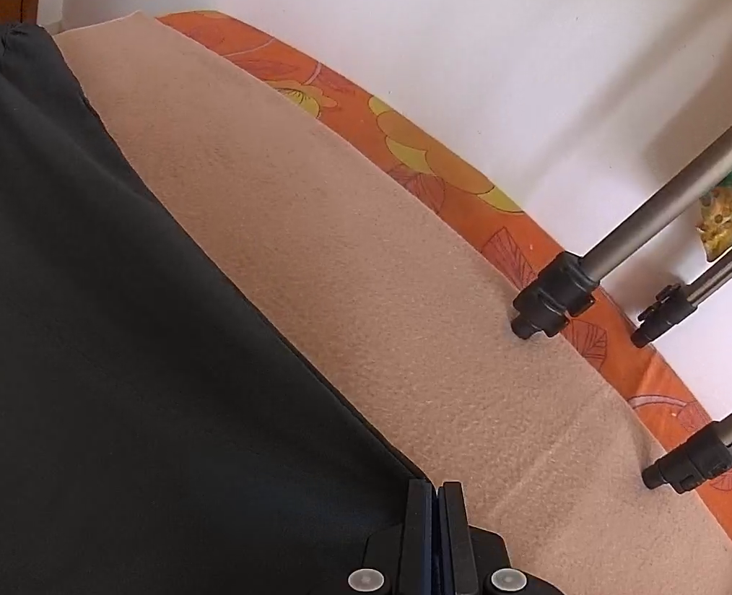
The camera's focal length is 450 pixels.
depth of point (665, 102)
I need it in m. Use a full sentence.
Answer: The z-distance from the camera to point (665, 102) is 0.199 m.
Could you work out the distance between point (682, 409) and point (305, 219), in m? Use a full sentence.
Answer: The distance separating point (682, 409) and point (305, 219) is roughly 0.275 m.
Distance of point (69, 240) from camera < 0.3 m?
Answer: yes
Give me the range from the camera to point (75, 571). I need it in m. Use a full sentence.
Answer: Measured from the camera, point (75, 571) is 0.091 m away.
Determine the distance from point (665, 102) to point (189, 518). I need it in m. Use a full sentence.
Answer: A straight line from point (665, 102) to point (189, 518) would be 0.301 m long.
What's the depth of point (189, 518) in this frame, in m? Use a full sentence.
Answer: Point (189, 518) appears at a camera distance of 0.112 m.
How far from the camera would you say point (305, 219) is, in m? Use a full sentence.
Answer: Point (305, 219) lies at roughly 0.236 m from the camera.
Looking at this photo, what's the depth of point (682, 409), in m? Use a full sentence.
Answer: From where the picture was taken, point (682, 409) is about 0.243 m away.
